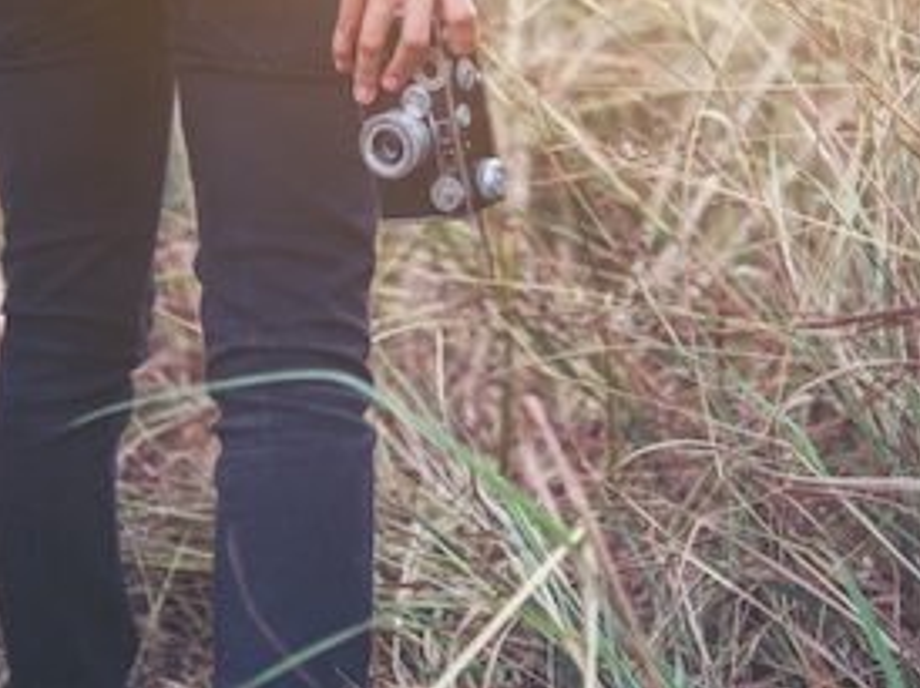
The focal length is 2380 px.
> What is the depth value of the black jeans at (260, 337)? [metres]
1.801 metres
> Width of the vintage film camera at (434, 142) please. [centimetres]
13.3 centimetres
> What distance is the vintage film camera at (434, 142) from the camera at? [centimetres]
179.3 centimetres
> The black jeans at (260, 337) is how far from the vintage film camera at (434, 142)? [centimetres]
19.7 centimetres
